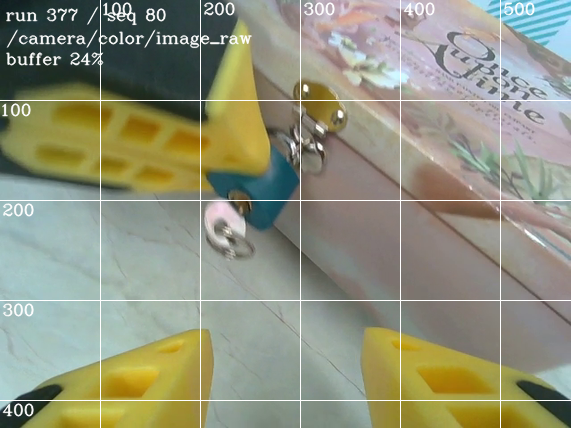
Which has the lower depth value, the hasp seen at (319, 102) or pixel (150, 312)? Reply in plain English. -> Between the hasp seen at (319, 102) and pixel (150, 312), the one more in the foreground is the hasp seen at (319, 102).
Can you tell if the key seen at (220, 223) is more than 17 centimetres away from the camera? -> nope
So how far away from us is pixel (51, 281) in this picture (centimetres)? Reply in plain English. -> Pixel (51, 281) sits 16 centimetres from the camera.
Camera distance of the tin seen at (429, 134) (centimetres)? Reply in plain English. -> The camera's distance to the tin seen at (429, 134) comes out to 11 centimetres.
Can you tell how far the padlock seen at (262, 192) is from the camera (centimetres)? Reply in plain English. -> The z-distance from the camera to the padlock seen at (262, 192) is 10 centimetres.
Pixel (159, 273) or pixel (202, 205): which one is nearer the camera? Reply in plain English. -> For pixel (159, 273) versus pixel (202, 205), closer to the camera is pixel (159, 273).
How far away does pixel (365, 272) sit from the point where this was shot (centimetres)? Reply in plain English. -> The photo places pixel (365, 272) at a depth of 15 centimetres.
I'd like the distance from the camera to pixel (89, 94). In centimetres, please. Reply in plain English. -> In this image, the depth of pixel (89, 94) is roughly 6 centimetres.
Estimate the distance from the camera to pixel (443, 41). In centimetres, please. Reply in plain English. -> Looking through the camera, pixel (443, 41) is about 17 centimetres away.
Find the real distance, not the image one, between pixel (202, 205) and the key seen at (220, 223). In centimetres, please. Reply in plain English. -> Measured point to point, pixel (202, 205) and the key seen at (220, 223) are 10 centimetres apart.
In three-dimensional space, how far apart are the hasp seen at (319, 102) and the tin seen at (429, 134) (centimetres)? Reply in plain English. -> The tin seen at (429, 134) lies at a distance from the hasp seen at (319, 102) of about 4 centimetres.
